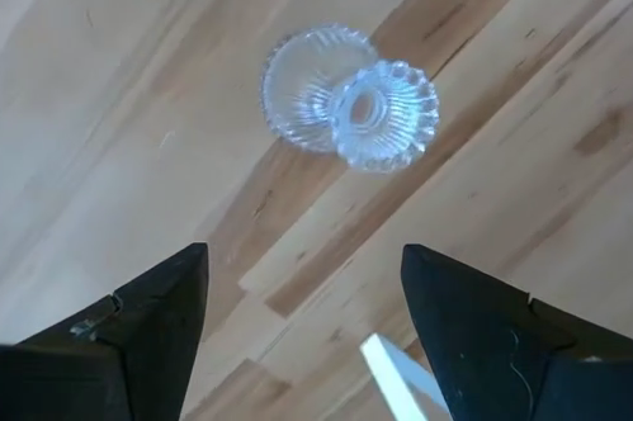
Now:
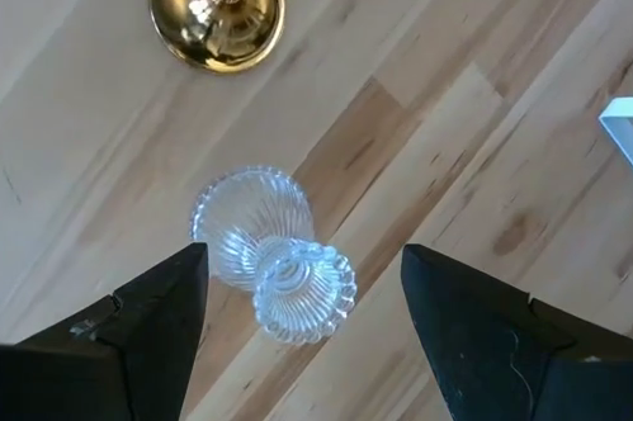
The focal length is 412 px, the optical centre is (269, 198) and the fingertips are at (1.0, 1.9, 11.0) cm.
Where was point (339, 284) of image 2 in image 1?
[419, 115]
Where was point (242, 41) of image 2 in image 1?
out of view
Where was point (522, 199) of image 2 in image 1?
[619, 94]
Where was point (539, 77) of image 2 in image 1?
out of view
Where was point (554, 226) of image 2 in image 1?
out of view
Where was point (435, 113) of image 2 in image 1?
out of view
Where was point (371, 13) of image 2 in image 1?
out of view
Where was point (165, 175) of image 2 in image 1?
[236, 30]
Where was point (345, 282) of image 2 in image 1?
[427, 111]
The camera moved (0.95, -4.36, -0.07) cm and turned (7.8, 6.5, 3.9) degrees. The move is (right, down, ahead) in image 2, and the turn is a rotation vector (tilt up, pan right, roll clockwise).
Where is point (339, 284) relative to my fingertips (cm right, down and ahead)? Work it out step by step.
Same point in image 1: (419, 115)
Lens distortion: small
Without the rotation = (419, 115) rotated by (-7.8, -6.5, -3.9) degrees = (362, 166)
Parallax in y = 166 - 284 = -118 px
Pixels from centre = 166 - 198 = -32 px
Depth = (focal length * move down - pixels from centre * move ahead) / parallax = (412 * (-4.36) - (-32) * (-0.07)) / (-118) = (-1796.32 - 2.24) / (-118) = -1798.56 / (-118) = 15.2 cm
Right of the camera = (x - centre x) * depth / focal length = (339 - 269) * 15.2 / 412 = 2.6 cm
Down from the camera = (y - centre y) * depth / focal length = (284 - 198) * 15.2 / 412 = 3.2 cm
Offset = (right, down, depth) - fingertips = (2.6, 3.2, 15.2) - (1.0, 1.9, 11.0) = (1.6, 1.3, 4.2) cm
Would closing now pinch that exact spot? no
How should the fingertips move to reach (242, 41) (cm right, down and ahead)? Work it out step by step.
Same point in image 1: out of view, so can't triangulate
Depth ≈ 20.3 cm
Right of the camera = (x - centre x) * depth / focal length = (242 - 269) * 20.3 / 412 = -1.3 cm
Down from the camera = (y - centre y) * depth / focal length = (41 - 198) * 20.3 / 412 = -7.7 cm
Offset = (right, down, depth) - fingertips = (-1.3, -7.7, 20.3) - (1.0, 1.9, 11.0) = (-2.3, -9.6, 9.3) cm
Would closing now pinch that exact spot? no
